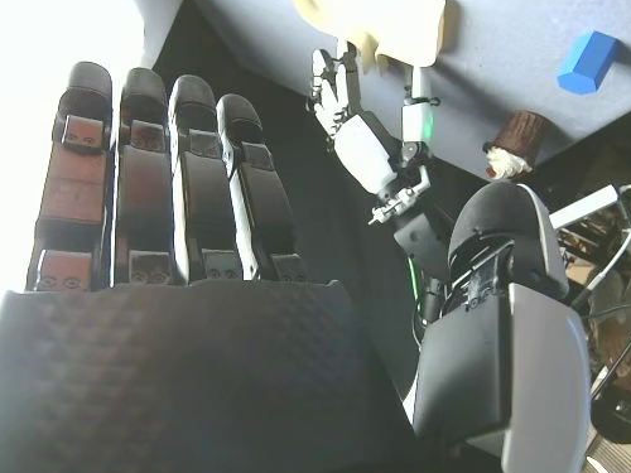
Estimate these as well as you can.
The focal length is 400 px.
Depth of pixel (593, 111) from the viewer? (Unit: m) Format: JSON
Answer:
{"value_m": 0.416}
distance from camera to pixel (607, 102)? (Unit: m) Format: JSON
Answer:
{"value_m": 0.393}
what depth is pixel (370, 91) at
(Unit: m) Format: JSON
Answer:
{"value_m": 0.669}
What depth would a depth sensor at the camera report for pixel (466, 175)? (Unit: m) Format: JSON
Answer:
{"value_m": 0.791}
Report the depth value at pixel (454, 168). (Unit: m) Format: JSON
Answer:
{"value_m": 0.791}
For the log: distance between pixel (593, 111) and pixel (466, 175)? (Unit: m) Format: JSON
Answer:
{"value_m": 0.375}
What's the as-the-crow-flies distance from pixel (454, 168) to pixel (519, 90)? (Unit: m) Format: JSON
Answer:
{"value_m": 0.346}
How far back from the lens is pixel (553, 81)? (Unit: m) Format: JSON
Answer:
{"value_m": 0.404}
